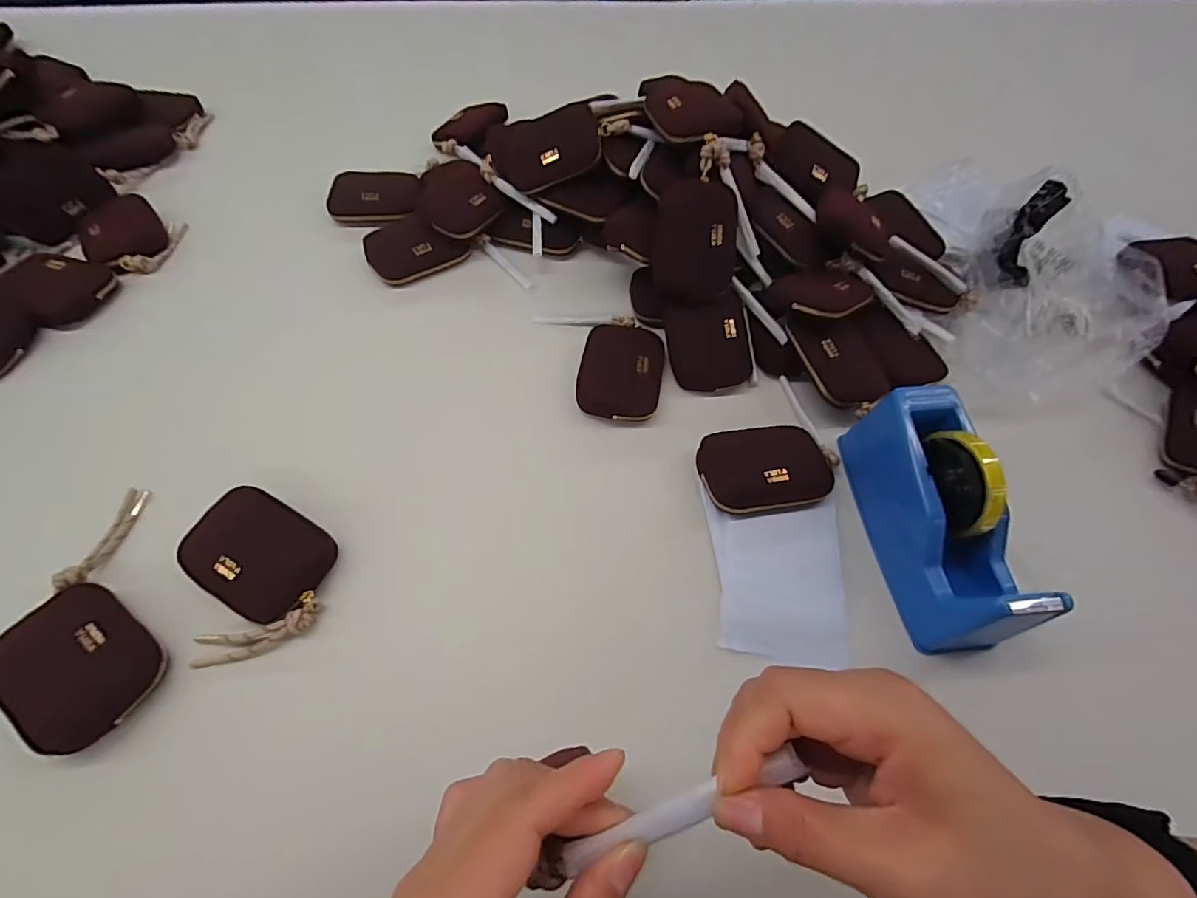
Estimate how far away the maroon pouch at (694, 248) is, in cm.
53.4
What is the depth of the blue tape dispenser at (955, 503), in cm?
41.9
